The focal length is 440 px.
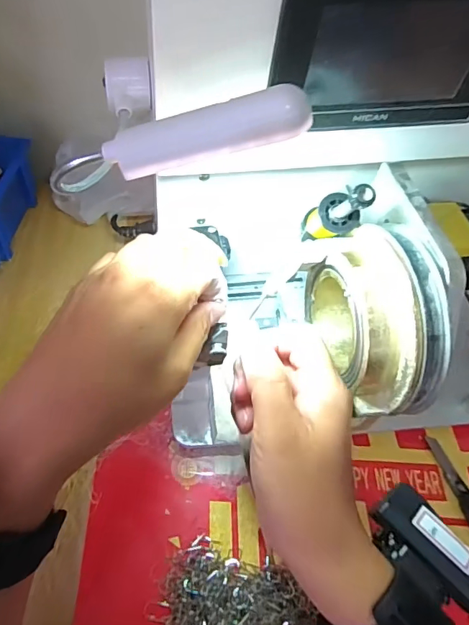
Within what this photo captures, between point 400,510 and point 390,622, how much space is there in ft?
0.216

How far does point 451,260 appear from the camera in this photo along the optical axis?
0.264m

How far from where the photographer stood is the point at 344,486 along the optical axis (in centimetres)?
25.8

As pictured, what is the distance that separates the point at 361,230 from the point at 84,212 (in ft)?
1.077

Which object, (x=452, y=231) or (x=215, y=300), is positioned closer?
(x=215, y=300)

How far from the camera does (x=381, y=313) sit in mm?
263

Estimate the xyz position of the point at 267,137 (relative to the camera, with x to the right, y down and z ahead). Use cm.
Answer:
(1.2, -7.2, 18.0)

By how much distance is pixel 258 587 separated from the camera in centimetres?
34.2

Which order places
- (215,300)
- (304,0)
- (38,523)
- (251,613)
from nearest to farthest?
(38,523) → (304,0) → (215,300) → (251,613)

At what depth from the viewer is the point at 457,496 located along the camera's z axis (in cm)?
40.5

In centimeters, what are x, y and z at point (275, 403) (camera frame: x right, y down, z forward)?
(2.0, 4.9, 25.5)

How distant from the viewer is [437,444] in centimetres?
43.0

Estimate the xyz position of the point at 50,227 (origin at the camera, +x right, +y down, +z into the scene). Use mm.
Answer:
(-232, -108, 518)

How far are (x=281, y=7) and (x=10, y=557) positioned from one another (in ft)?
0.974

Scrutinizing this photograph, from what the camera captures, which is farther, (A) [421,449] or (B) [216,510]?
(A) [421,449]

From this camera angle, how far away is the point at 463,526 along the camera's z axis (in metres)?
0.398

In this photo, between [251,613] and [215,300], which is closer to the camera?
[215,300]

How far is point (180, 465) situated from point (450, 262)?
0.262 metres

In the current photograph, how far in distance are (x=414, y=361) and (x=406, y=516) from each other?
101 millimetres

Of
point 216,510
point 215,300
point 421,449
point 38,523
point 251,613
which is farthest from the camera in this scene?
point 421,449

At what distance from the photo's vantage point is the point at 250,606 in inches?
13.08

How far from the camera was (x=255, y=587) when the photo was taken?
0.343m

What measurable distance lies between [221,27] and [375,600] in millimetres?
307
